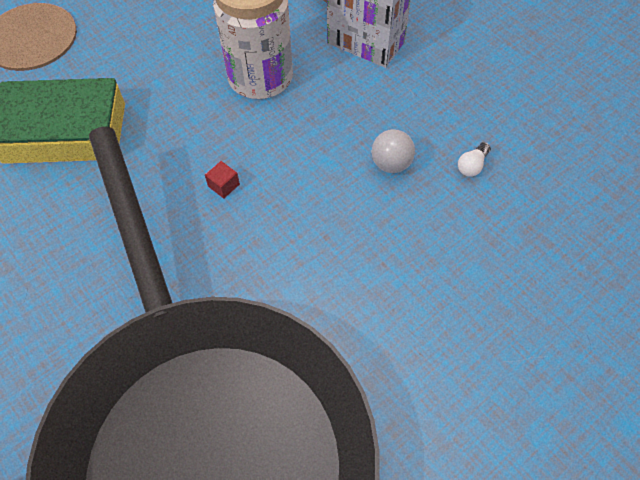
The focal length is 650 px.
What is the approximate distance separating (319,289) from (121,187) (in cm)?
18.4

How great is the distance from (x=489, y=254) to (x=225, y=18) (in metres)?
0.312

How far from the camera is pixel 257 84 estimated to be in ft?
2.068

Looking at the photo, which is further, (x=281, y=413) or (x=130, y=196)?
(x=130, y=196)

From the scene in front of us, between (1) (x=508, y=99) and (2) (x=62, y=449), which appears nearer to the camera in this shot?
(2) (x=62, y=449)

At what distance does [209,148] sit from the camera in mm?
626

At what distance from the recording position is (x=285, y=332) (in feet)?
1.635

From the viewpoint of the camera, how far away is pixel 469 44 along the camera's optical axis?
2.263 feet

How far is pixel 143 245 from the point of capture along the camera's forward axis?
513 millimetres

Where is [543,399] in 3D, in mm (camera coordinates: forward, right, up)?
(502, 174, -124)

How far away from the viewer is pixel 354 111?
0.646 meters

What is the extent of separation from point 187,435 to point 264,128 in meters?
0.301

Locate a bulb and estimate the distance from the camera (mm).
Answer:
[473,160], 588 mm

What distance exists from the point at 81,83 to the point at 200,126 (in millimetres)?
118

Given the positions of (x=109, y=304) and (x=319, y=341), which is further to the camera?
(x=109, y=304)

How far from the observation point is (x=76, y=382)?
18.65 inches

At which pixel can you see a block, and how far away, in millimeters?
(222, 179), 582 millimeters

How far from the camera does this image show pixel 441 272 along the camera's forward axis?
557mm

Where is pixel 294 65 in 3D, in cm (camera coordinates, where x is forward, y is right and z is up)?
(67.8, -2.7, 18.3)
